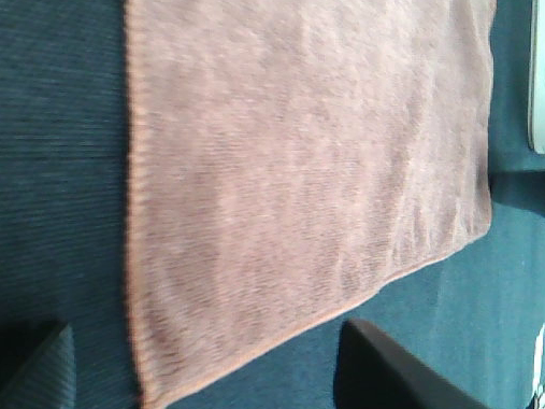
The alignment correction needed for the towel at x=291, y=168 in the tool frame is 3.3 cm right and 2.2 cm up.
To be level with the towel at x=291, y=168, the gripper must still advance 8.3 cm.
